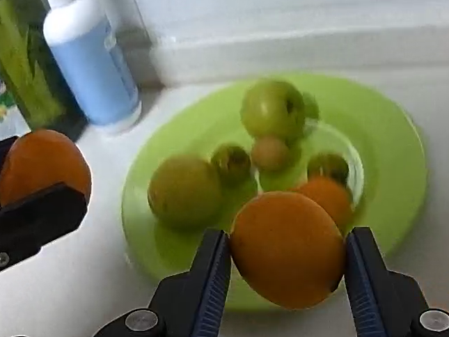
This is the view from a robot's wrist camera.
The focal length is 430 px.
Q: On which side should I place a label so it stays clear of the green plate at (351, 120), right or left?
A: Left.
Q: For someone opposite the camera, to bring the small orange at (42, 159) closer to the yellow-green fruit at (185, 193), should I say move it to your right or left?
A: Left.
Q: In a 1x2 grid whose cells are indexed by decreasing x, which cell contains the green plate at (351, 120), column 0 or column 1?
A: Column 0.
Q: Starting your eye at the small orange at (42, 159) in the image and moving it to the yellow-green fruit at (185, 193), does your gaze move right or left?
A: Right.
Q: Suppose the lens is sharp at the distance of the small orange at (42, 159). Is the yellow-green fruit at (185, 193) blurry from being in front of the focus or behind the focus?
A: Behind the focus.
